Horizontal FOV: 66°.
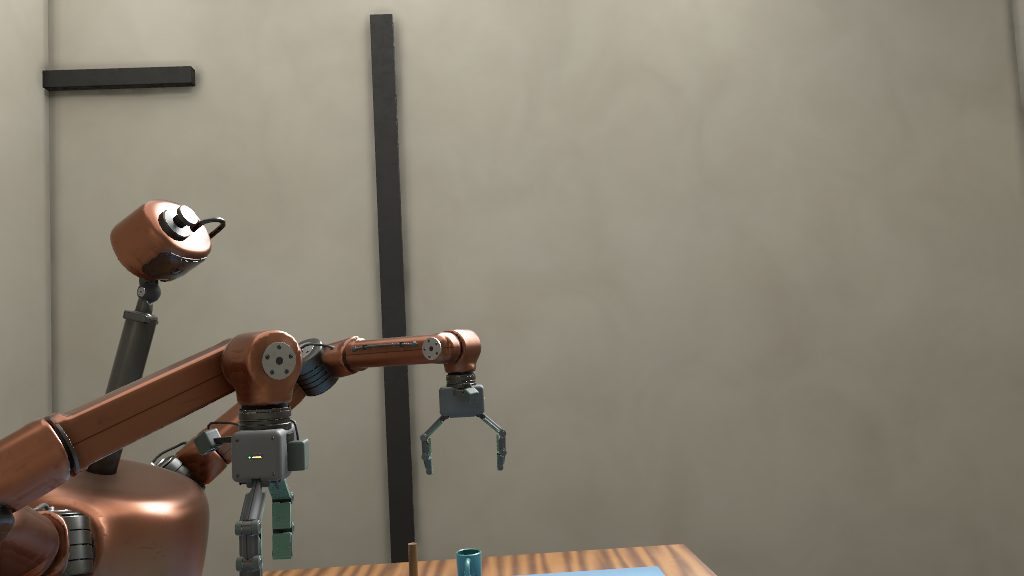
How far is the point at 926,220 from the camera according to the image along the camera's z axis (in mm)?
2849

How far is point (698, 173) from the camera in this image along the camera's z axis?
2818 millimetres

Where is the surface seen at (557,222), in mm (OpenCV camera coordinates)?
(162, -233, 2779)

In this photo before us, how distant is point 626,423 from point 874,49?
1653 millimetres

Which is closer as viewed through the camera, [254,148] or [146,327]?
[146,327]

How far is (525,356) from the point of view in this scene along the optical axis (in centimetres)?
273.9

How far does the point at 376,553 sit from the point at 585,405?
87.5 cm

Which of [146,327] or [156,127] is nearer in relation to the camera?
[146,327]

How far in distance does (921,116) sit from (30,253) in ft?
10.30

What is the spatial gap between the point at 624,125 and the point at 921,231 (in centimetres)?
115.0

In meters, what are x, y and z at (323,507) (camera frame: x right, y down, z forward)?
(-0.643, 0.748, 2.666)

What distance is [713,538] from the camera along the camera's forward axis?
272.7cm

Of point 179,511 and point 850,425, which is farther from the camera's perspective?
point 850,425

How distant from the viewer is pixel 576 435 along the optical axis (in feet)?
8.95

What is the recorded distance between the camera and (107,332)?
267.1 centimetres

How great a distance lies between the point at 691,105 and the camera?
2.83m

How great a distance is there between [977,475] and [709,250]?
4.093 ft

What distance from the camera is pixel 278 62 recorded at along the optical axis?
9.082 ft

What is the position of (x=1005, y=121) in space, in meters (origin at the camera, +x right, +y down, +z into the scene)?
(1.825, -0.616, 2.892)

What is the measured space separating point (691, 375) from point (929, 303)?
913 millimetres

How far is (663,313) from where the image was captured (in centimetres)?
277.5
